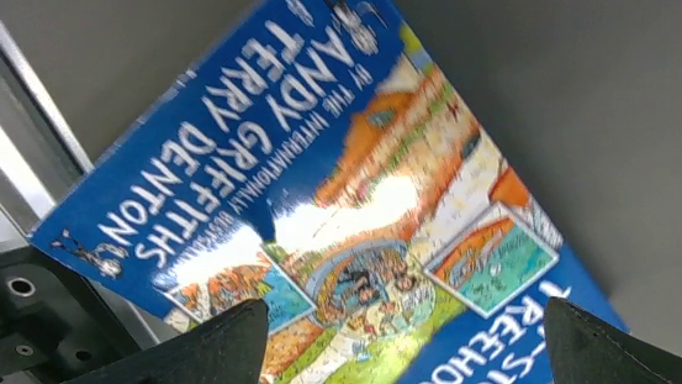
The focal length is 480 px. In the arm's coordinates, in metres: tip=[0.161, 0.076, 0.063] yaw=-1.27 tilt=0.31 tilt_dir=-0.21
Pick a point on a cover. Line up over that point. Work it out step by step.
Cover: pixel (313, 173)
Going straight down, the gripper lands at: (392, 254)
Offset right in the image ≈ -0.024 m
Offset up in the image ≈ 0.035 m
Image right, in the arm's axes = (cos(yaw), sin(yaw)) = (cos(-1.27), sin(-1.27)) = (0.296, -0.955)
Image up, in the arm's axes = (-sin(yaw), cos(yaw)) = (0.955, 0.296)
Move = offset right * image right + offset up * image up = -0.024 * (0.296, -0.955) + 0.035 * (0.955, 0.296) = (0.026, 0.033) m
Target = tip + move = (0.161, 0.076) + (0.026, 0.033) = (0.187, 0.109) m
Length of the move = sqrt(0.026^2 + 0.033^2) = 0.042 m
Lined up before the move (within 0.02 m)? 0.042 >= 0.02, so no
